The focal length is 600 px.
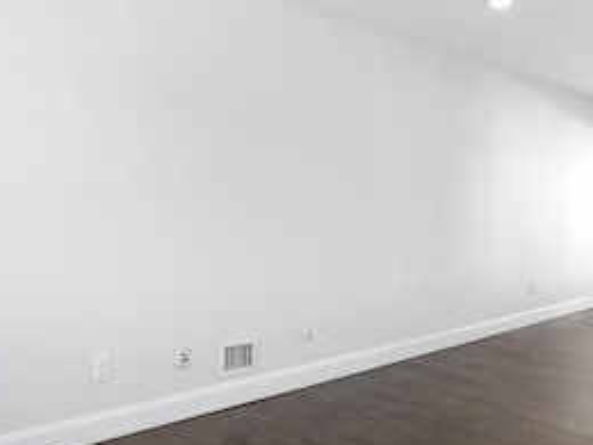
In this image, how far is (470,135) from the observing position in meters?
5.52

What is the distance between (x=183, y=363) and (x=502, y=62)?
4.08 m

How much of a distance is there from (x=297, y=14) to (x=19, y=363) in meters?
2.79

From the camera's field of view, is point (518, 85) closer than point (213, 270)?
No

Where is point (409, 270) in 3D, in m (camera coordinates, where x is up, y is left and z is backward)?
(-0.40, -0.97, -4.95)

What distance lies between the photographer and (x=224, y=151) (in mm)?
3887

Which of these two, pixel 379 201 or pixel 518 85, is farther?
pixel 518 85

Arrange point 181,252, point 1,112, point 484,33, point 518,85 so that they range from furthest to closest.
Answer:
point 518,85
point 484,33
point 181,252
point 1,112

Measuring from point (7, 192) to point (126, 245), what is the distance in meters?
0.64

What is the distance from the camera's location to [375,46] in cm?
474

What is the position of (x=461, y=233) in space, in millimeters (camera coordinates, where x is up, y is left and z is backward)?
(-106, -1555, -5401)

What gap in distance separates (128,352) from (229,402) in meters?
0.75

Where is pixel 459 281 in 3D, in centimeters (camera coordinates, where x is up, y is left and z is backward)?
(-55, -153, -538)

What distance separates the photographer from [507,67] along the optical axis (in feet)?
19.1

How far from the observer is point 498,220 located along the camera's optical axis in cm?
578

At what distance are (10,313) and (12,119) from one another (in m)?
0.95

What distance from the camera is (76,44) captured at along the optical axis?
11.0 feet

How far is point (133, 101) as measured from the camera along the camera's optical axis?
11.6 feet

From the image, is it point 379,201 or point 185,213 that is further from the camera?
point 379,201

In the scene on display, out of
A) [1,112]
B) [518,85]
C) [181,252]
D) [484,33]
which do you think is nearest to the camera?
[1,112]

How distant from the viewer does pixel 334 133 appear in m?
4.46

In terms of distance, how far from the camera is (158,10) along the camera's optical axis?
3639 mm

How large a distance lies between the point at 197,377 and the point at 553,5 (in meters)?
3.44
